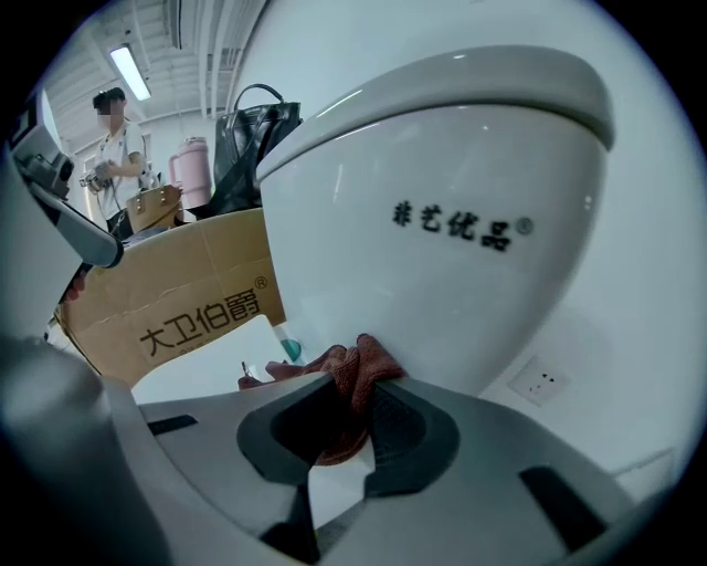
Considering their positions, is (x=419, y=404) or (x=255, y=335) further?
(x=255, y=335)

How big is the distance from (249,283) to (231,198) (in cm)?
21.6

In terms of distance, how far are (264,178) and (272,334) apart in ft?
0.858

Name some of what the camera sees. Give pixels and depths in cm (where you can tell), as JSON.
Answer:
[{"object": "toilet", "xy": [441, 220]}, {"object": "red cloth", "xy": [363, 359], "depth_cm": 10.2}]

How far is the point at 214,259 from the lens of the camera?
31.1 cm

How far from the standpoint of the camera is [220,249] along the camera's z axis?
1.023 feet

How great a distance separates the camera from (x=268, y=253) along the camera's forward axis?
15.50 inches

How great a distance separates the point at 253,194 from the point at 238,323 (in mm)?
340

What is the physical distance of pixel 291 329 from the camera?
1.079 ft

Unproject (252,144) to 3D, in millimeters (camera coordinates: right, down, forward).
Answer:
(-240, -333, 291)

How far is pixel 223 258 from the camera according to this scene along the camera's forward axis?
1.064ft

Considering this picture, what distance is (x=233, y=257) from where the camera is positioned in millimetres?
339

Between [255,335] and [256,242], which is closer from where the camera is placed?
[255,335]

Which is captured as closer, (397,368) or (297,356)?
(397,368)

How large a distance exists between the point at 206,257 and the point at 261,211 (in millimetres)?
162

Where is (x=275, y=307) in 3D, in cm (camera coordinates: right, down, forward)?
(-22.6, 7.0, 45.8)

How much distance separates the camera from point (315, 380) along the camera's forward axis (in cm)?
9.0

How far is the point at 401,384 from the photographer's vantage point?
84mm
